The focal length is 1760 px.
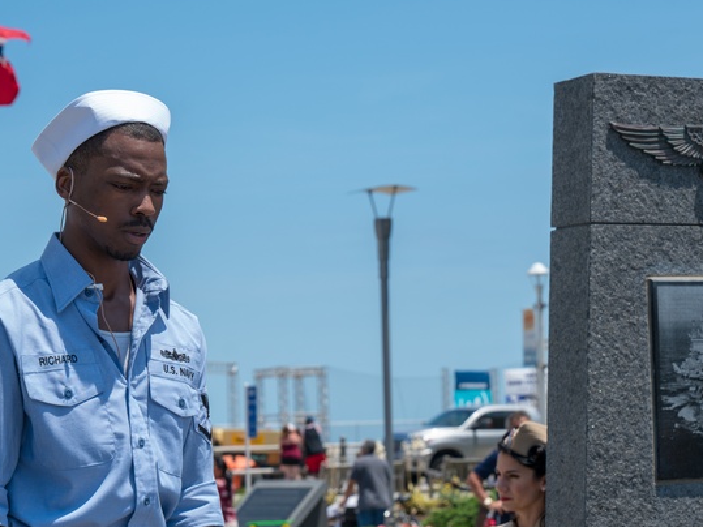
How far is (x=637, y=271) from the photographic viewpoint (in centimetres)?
654

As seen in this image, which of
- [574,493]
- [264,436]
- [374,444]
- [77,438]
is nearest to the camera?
[77,438]

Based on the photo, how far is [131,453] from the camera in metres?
3.53

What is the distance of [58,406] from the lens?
3482 millimetres

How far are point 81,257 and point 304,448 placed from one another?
32913 millimetres

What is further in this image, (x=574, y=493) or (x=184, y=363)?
(x=574, y=493)

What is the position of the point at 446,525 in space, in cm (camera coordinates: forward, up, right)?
(2197, -327, 119)

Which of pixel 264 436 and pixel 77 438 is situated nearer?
pixel 77 438

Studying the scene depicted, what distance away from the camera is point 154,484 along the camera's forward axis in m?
3.54

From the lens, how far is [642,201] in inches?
260

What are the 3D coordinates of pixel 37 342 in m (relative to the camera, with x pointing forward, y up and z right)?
(3.52, -0.16, -0.63)

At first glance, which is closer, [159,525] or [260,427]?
[159,525]

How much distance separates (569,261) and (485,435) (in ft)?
126

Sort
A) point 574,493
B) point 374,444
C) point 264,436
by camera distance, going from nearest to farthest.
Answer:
point 574,493, point 374,444, point 264,436

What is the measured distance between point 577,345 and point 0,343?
11.0 feet

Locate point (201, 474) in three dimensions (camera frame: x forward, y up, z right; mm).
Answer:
(3751, -451, -321)

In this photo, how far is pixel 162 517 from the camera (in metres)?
3.57

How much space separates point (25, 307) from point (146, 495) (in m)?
0.45

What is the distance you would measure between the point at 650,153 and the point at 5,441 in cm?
375

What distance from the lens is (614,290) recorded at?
6.48 m

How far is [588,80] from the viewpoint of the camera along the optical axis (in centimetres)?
657

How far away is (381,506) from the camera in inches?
974

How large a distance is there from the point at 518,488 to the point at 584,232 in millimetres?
1012
